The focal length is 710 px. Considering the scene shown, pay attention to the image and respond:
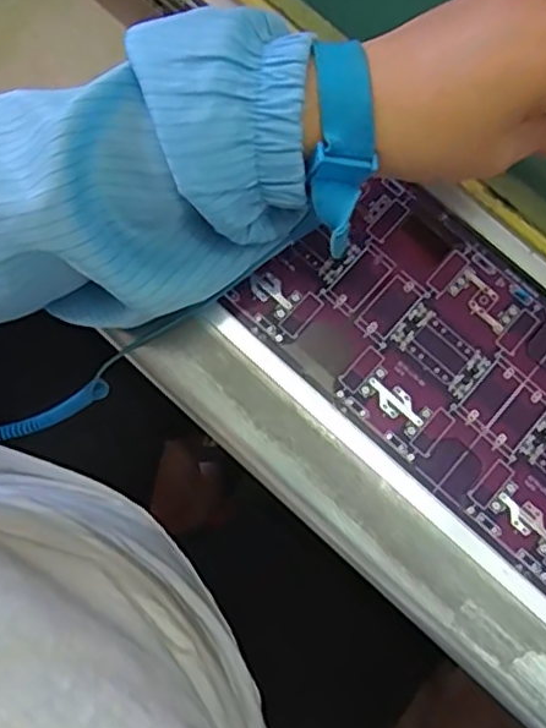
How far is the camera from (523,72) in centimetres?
24.4

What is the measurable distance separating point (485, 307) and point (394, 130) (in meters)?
0.128

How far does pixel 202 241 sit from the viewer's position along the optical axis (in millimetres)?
309

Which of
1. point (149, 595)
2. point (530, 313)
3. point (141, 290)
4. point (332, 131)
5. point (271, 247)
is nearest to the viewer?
point (332, 131)

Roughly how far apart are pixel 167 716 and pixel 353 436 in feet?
0.465

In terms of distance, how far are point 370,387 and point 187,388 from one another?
0.288 feet

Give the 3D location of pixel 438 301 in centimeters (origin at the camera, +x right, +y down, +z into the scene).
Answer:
(8.4, -3.2, 35.2)

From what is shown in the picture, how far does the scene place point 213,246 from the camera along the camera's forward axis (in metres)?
0.310

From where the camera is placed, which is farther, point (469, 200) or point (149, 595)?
point (149, 595)

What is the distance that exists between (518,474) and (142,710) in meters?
0.197

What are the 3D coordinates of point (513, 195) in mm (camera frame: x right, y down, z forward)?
(119, -84, 341)

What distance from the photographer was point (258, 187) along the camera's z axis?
269 mm

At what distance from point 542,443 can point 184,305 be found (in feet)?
0.608

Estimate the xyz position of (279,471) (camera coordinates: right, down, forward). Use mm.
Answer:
(4, 49, 329)

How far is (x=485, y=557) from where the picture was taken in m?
0.329

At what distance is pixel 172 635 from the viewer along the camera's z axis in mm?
375

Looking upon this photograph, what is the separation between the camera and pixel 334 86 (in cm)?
25.6

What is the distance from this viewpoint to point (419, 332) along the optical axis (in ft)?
1.144

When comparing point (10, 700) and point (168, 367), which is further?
point (168, 367)

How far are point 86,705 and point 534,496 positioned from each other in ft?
0.708

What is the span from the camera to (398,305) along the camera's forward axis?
35.1 centimetres

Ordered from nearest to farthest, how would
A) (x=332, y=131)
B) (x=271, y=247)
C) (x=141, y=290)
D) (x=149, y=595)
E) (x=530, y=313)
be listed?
(x=332, y=131) < (x=141, y=290) < (x=271, y=247) < (x=530, y=313) < (x=149, y=595)
